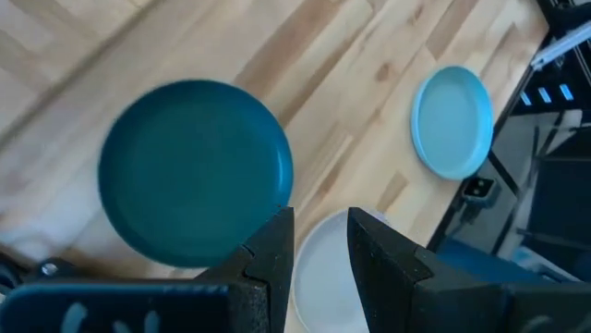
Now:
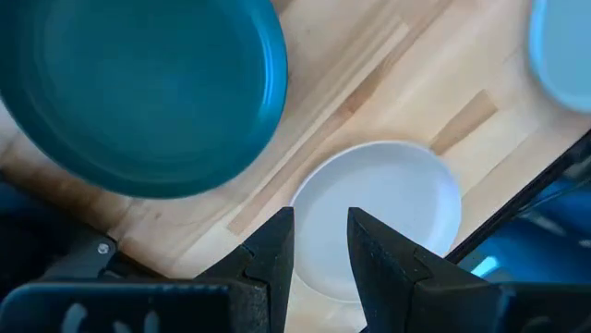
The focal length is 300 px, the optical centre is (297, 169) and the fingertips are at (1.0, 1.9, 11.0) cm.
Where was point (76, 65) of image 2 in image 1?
[152, 176]
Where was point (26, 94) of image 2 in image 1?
[116, 200]
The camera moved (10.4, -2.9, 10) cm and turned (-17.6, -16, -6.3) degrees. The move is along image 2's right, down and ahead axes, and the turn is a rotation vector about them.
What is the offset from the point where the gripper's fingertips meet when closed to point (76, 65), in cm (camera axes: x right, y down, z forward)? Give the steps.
Match in image 1: (152, 176)
Lens distortion: small
With the camera's turn undone = (152, 176) rotated by (17.6, 16, 6.3) degrees = (246, 74)
Parallax in x = 246 - 76 = 170 px
Pixels from centre = 246 - 297 = -51 px
Depth = (focal length * move right - pixels from centre * move ahead) / parallax = (300 * 10.4 - (-51) * 10) / 170 = (3120 - (-510)) / 170 = 3630 / 170 = 21.4 cm
Right of the camera ≈ -16.0 cm
Down from the camera ≈ -7.5 cm
Offset = (right, down, depth) - fingertips = (-16.0, -7.5, 21.4) - (1.0, 1.9, 11.0) = (-17.0, -9.4, 10.4) cm
Between the fingers? no
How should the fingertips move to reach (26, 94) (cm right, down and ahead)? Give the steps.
Match in image 1: (116, 200)
Lens distortion: small
With the camera's turn undone = (116, 200) rotated by (17.6, 16, 6.3) degrees = (216, 94)
Parallax in x = 216 - 26 = 190 px
Pixels from centre = 216 - 297 = -81 px
Depth = (focal length * move right - pixels from centre * move ahead) / parallax = (300 * 10.4 - (-81) * 10) / 190 = (3120 - (-810)) / 190 = 3930 / 190 = 20.7 cm
Right of the camera ≈ -18.9 cm
Down from the camera ≈ -5.2 cm
Offset = (right, down, depth) - fingertips = (-18.9, -5.2, 20.7) - (1.0, 1.9, 11.0) = (-19.9, -7.1, 9.7) cm
Between the fingers? no
